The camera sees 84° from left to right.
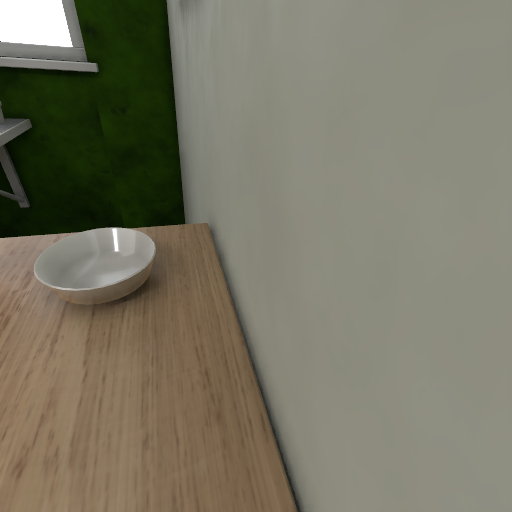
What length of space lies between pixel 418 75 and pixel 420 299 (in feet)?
0.174

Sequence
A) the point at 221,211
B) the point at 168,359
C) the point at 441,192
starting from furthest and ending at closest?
1. the point at 221,211
2. the point at 168,359
3. the point at 441,192

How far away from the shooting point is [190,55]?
0.477 m

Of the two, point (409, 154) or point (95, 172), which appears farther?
point (95, 172)

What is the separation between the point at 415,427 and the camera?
7.8 centimetres

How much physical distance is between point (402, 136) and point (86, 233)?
1.221 ft

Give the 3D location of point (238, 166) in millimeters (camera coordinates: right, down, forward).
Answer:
(-15, -75, 240)

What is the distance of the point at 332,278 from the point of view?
0.112 metres

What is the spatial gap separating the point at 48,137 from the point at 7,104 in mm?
140

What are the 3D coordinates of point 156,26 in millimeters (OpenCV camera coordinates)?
(-341, -785, 974)

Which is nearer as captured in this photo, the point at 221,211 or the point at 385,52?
the point at 385,52

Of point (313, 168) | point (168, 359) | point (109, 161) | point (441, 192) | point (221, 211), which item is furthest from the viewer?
point (109, 161)

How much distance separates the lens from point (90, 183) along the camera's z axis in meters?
1.194

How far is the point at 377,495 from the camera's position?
0.323ft

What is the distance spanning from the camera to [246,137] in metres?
0.207

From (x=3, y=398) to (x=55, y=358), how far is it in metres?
0.041

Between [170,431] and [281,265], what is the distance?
15.2 centimetres

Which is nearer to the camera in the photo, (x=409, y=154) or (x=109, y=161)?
(x=409, y=154)

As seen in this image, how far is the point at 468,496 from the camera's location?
65mm

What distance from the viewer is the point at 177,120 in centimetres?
109.3

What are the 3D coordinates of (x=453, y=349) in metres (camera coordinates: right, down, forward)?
(0.045, 0.021, 0.064)

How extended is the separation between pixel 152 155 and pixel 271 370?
3.939 ft

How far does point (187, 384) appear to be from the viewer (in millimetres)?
240
